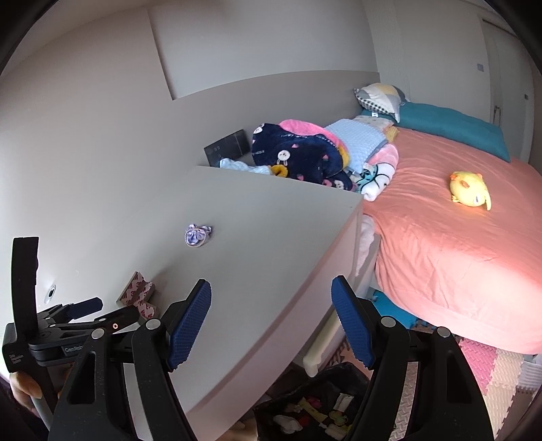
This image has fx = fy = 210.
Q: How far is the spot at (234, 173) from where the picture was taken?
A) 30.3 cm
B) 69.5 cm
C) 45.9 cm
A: C
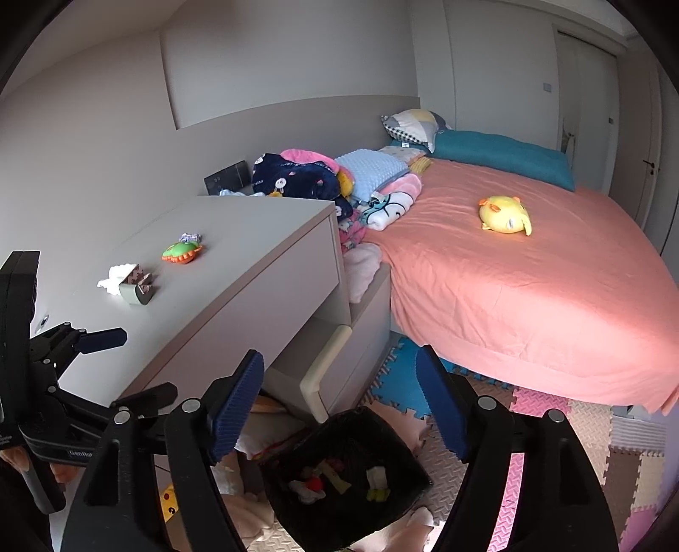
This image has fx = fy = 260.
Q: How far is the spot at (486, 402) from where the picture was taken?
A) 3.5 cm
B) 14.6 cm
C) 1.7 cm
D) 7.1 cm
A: D
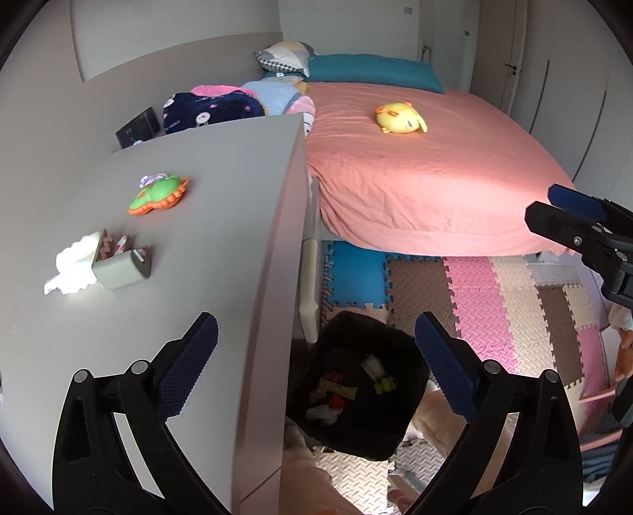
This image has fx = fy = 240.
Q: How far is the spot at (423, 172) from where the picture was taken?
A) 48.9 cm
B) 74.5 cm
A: B
